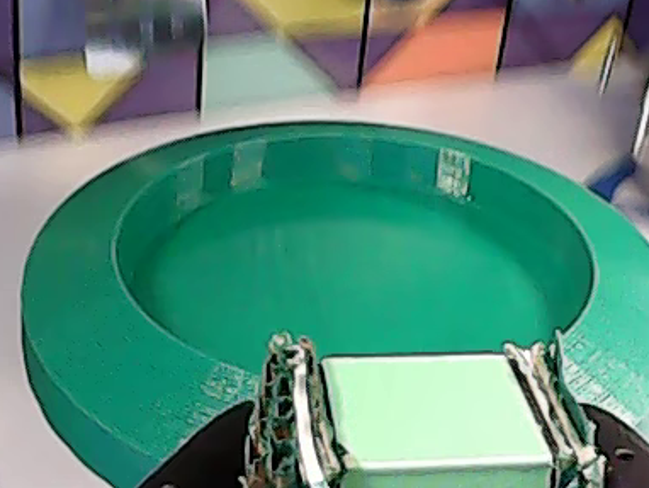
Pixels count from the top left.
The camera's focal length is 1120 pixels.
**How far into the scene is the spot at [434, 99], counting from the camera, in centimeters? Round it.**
It's roughly 39 cm from the lens.

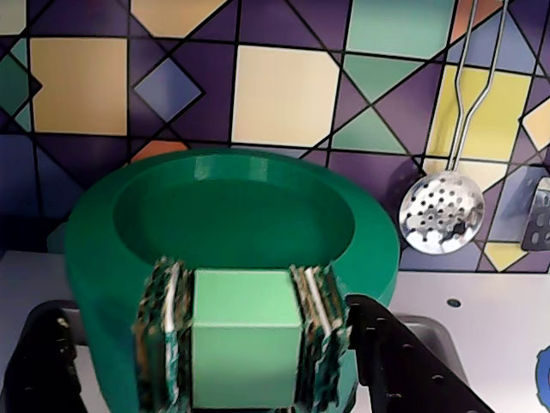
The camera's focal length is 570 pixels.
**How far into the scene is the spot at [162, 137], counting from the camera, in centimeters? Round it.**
It's roughly 30 cm from the lens.

